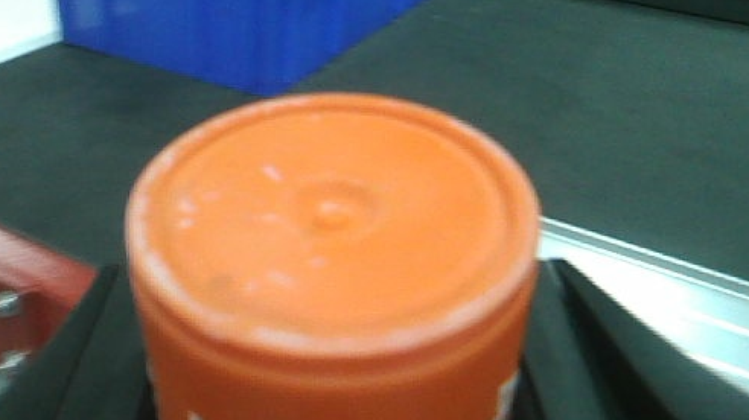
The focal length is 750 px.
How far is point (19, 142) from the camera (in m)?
0.69
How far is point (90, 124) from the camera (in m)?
0.72
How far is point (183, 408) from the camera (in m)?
0.08
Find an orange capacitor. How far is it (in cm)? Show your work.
Pixel: (332, 224)
Endpoints: (133, 294), (532, 294)
Span in pixels = 532 - 133 = 399 px
True span ≈ 4.1 cm
Distance from the camera = focal length × true span / span in pixels = 750 × 4.1 / 399 = 7.7 cm
